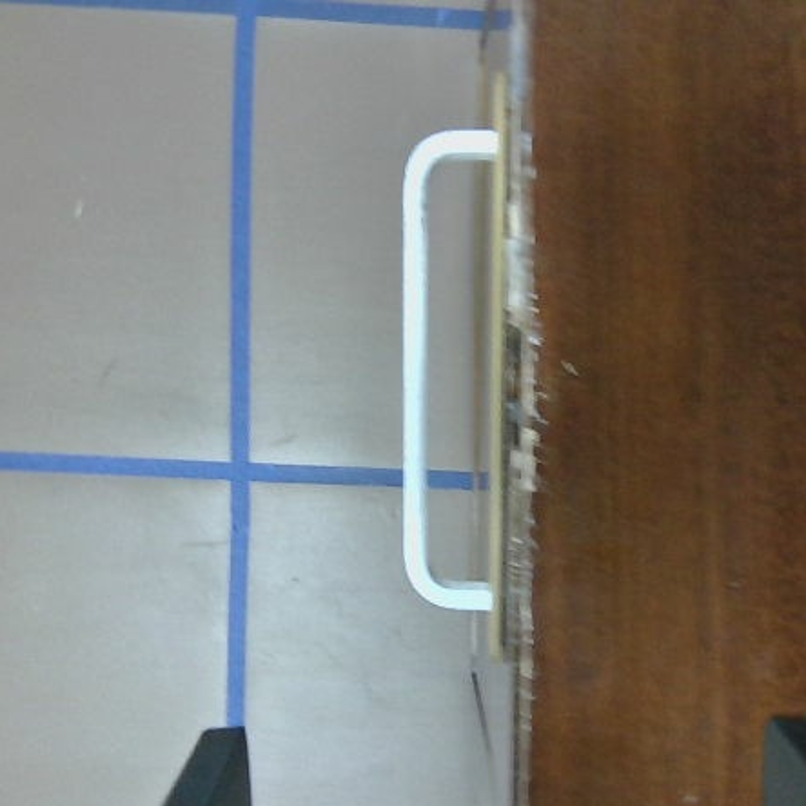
### What lateral and vertical jog brings the TCP onto the line toward the white handle?
A: 0.7 cm left, 15.1 cm up B: 0.7 cm left, 15.1 cm down
A

### How far forward is the white handle, measured from the fingertips along where the gripper points?
A: 18.3 cm B: 85.4 cm C: 8.4 cm D: 39.5 cm
A

